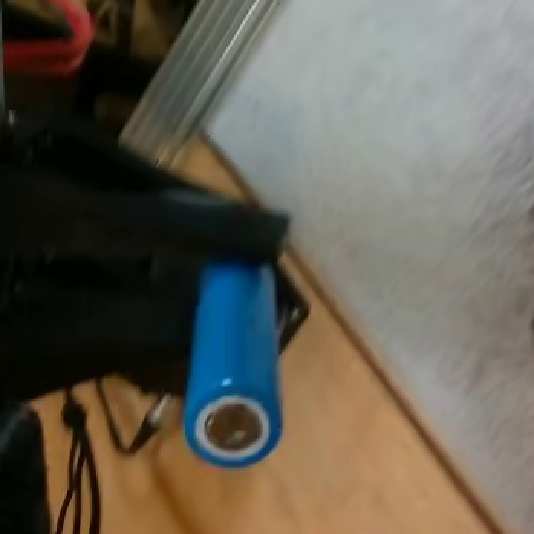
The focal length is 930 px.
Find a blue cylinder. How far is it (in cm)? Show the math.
Position in the image: (233, 404)
Opposite edges: (190, 364), (277, 364)
Size in pixels = 277 - 190 = 87 px
Actual size ≈ 1.7 cm
Distance = focal length × actual size / size in pixels = 930 × 1.7 / 87 = 18.2 cm
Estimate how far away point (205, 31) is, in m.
0.707
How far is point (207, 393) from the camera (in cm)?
17.0
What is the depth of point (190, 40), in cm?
72.2
